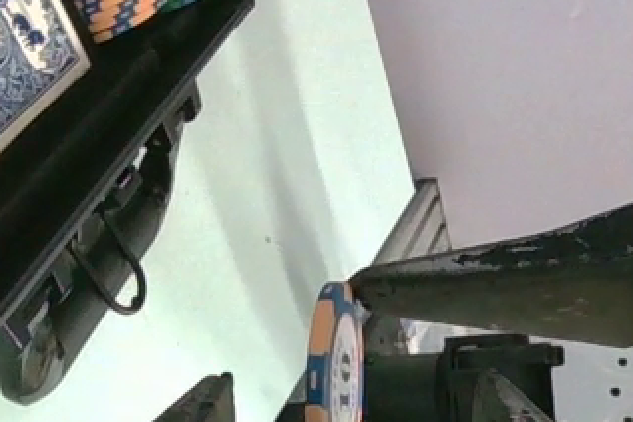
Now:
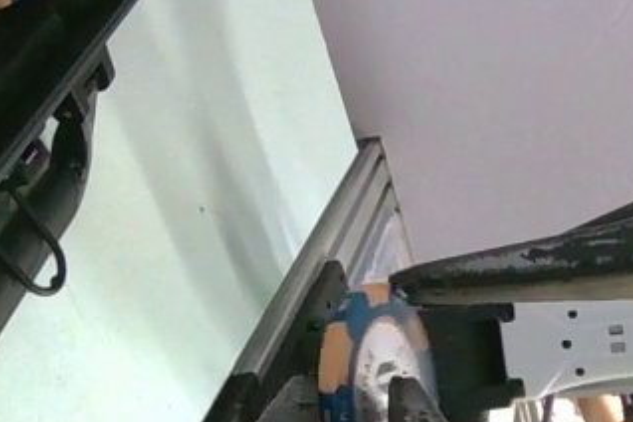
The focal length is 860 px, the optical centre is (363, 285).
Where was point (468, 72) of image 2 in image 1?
[527, 119]
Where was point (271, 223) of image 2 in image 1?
[330, 258]
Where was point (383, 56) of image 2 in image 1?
[443, 100]
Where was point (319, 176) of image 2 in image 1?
[377, 214]
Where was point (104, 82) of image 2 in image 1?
[191, 114]
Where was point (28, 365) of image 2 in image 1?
[104, 380]
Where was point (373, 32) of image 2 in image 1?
[435, 77]
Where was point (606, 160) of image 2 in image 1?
out of view
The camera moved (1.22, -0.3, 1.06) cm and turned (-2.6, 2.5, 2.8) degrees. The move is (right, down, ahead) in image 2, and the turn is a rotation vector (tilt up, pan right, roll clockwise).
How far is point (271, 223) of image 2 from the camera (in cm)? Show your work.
In image 1: (330, 258)
Lens distortion: small
Corrected for the turn = (330, 258) rotated by (2.6, -2.5, -2.8) degrees = (290, 221)
Shift in x = 290 − 271 = 19 px
Pixels from centre = 290 − 363 = -73 px
Depth = (focal length × move right − pixels from centre × move ahead) / shift = (860 × 1.22 − (-73) × 1.06) / 19 = (1049.2 − (-77.38)) / 19 = 1126.58 / 19 = 59.3 cm
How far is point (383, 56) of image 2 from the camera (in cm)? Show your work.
In image 1: (443, 100)
Lens distortion: small
Corrected for the turn = (443, 100) rotated by (2.6, -2.5, -2.8) degrees = (396, 57)
Shift in x = 396 − 383 = 13 px
Pixels from centre = 396 − 363 = 33 px
Depth = (focal length × move right − pixels from centre × move ahead) / shift = (860 × 1.22 − 33 × 1.06) / 13 = (1049.2 − 34.98) / 13 = 1014.22 / 13 = 78.0 cm
